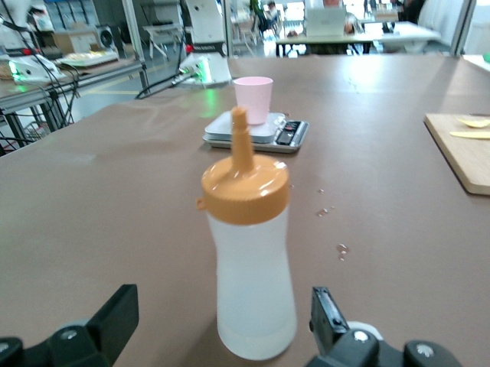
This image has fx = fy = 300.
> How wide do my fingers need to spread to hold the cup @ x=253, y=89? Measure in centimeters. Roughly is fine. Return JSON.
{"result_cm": 7}
